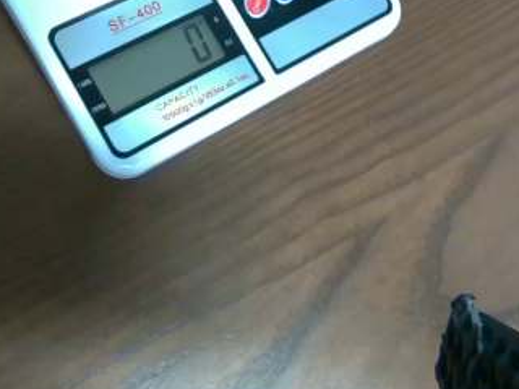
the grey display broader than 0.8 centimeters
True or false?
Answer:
true
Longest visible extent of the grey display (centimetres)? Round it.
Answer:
Roughly 5 centimeters at its longest.
